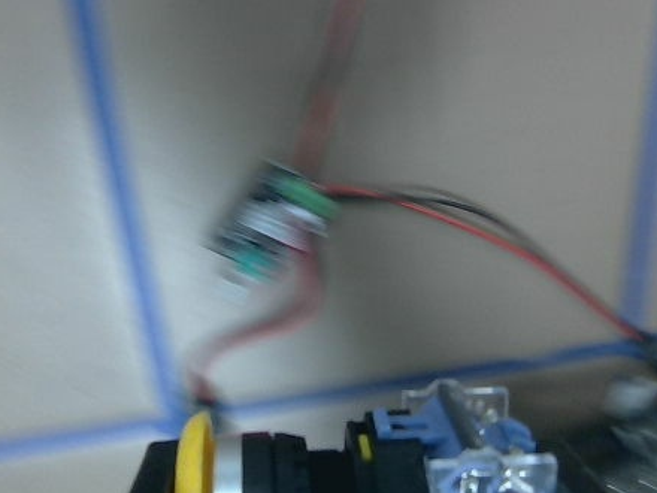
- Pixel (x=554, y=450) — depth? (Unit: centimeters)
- 14.8cm.
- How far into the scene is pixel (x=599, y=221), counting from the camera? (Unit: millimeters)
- 359mm.
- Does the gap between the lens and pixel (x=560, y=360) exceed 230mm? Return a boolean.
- True
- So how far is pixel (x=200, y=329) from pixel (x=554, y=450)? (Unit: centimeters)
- 24.4cm.
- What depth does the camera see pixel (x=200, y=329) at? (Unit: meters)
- 0.364m.
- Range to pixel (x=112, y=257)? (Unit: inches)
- 13.3in.
